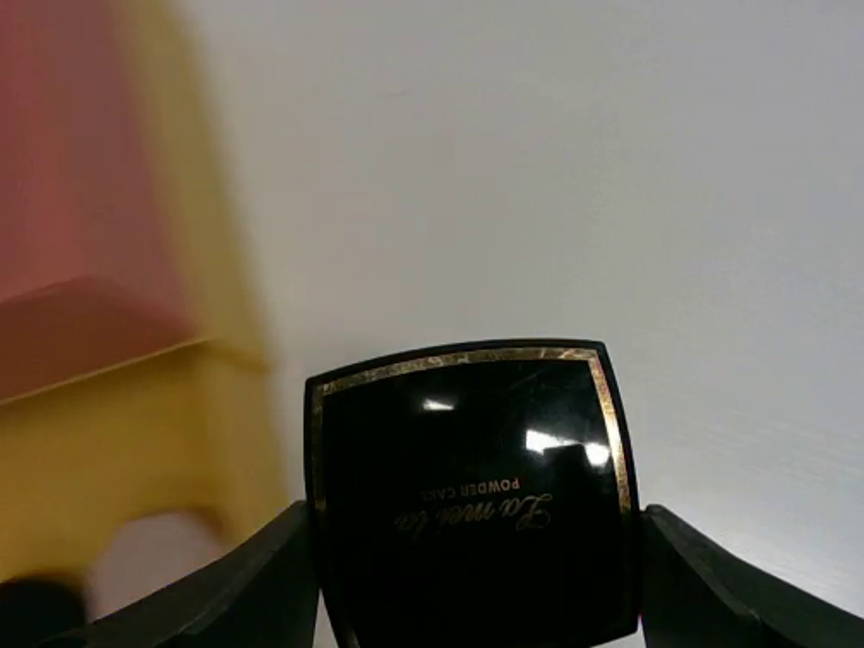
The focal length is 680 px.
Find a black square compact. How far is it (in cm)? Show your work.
Location: (474, 498)
Endpoints: (310, 529), (634, 482)
Apparent size = sqrt((634 - 310)**2 + (529 - 482)**2) = 327 px
True size ~ 6.4 cm
Depth = focal length * true size / apparent size = 680 * 6.4 / 327 = 13.3 cm
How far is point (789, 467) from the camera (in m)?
0.301
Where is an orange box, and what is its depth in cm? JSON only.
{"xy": [36, 225], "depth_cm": 20.3}
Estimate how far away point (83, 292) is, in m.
0.212
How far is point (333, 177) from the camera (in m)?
0.332
